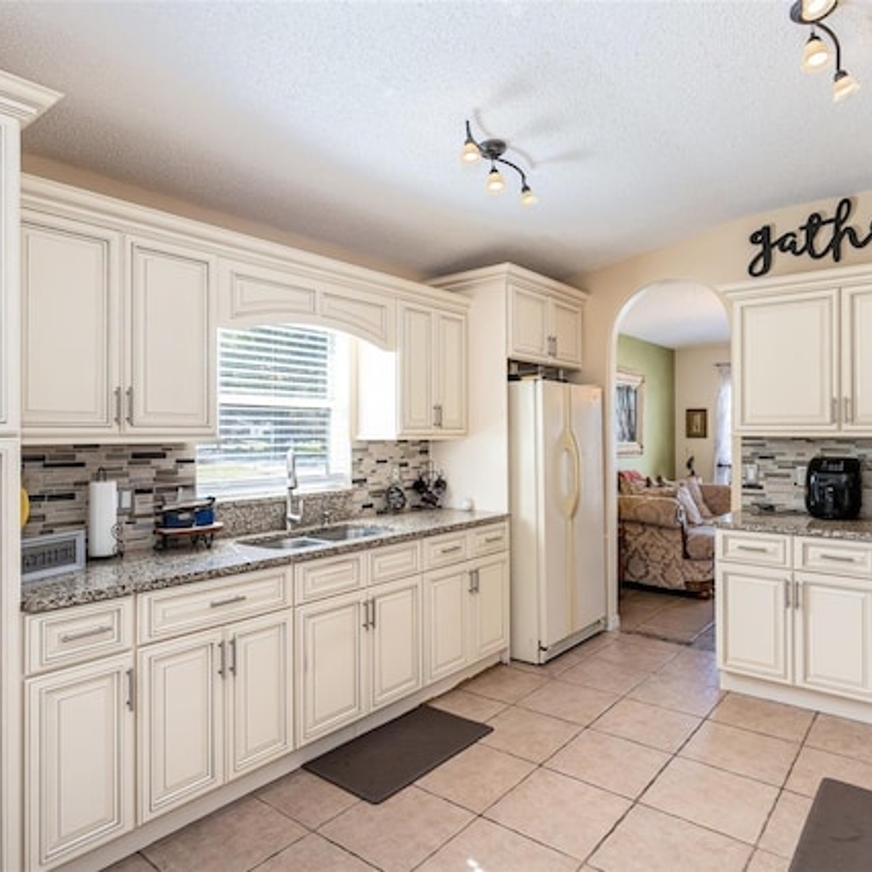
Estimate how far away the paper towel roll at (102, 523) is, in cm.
248.0
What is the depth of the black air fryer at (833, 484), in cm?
347.9
